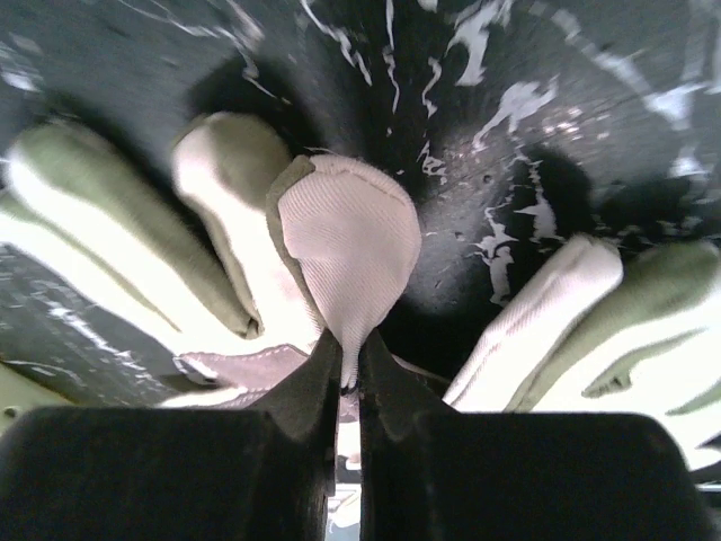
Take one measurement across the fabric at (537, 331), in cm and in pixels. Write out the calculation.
True size ≈ 2.0 cm
Edge pixels: (508, 305), (554, 346)
Size in pixels = sqrt((554 - 508)^2 + (346 - 305)^2) = 62 px
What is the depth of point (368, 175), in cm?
11.4
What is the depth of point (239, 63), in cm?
10.5
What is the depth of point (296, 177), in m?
0.112
